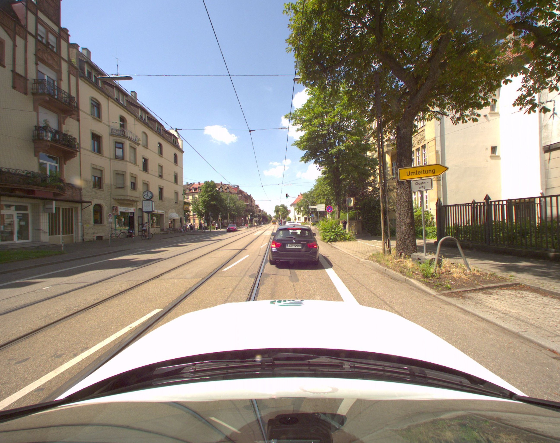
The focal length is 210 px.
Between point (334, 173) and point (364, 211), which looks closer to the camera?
point (334, 173)

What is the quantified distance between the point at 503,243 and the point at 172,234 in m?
35.8

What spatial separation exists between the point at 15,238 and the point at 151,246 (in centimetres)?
832

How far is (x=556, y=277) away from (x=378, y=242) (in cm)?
875

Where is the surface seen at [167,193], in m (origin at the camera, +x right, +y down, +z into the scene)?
(-19.09, -4.26, 34.41)

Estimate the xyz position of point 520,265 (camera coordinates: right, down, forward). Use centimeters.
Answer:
(668, 127, 592)

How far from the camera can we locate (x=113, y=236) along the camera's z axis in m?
19.1

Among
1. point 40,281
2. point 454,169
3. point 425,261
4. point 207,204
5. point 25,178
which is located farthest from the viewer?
point 207,204

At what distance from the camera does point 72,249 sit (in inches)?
568

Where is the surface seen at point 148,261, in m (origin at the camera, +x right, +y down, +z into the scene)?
(-5.80, 1.75, 8.96)

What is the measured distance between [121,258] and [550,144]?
74.3 feet

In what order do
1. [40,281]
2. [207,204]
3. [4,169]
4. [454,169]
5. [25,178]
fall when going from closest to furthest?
[40,281] < [4,169] < [25,178] < [454,169] < [207,204]

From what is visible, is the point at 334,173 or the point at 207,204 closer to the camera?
the point at 334,173

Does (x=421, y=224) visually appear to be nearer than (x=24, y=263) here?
No

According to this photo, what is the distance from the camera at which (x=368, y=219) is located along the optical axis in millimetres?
18018

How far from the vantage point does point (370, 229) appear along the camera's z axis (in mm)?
18134

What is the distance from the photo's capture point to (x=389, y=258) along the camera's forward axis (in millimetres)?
7372

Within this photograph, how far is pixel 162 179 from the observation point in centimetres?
3278

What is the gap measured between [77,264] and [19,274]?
1967mm

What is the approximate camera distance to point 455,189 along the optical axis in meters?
18.5

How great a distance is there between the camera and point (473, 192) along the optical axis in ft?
61.1

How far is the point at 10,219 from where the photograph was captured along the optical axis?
1569cm

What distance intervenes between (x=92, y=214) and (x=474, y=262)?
27.9 meters
